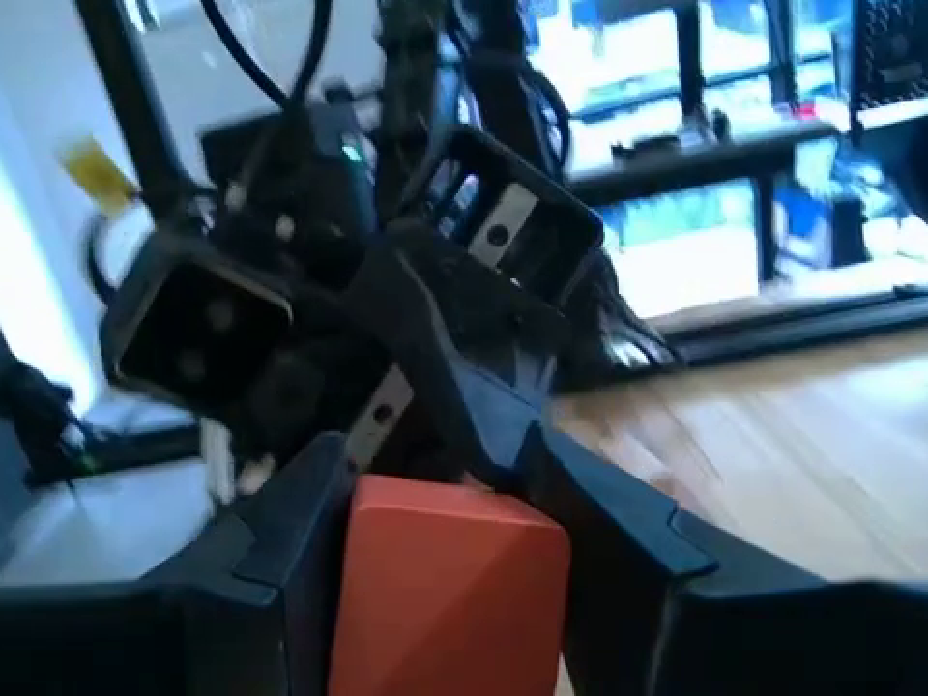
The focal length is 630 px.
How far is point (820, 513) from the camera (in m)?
0.405
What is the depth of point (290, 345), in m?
0.186
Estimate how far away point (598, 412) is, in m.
0.582
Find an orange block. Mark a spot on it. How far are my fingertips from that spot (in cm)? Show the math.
Where the fingertips would meet: pixel (443, 456), depth ≈ 10.9 cm
Orange block: pixel (455, 579), depth ≈ 7.8 cm
Forward = object depth - fingertip depth = 7.8 - 10.9 = -3.1 cm
Right of the fingertips ≈ -0.2 cm
Down from the fingertips ≈ 1.0 cm
Straight-line distance = sqrt(forward^2 + right^2 + down^2) = sqrt((-3.1)^2 + (-0.2)^2 + 1.0^2) = 3.3 cm
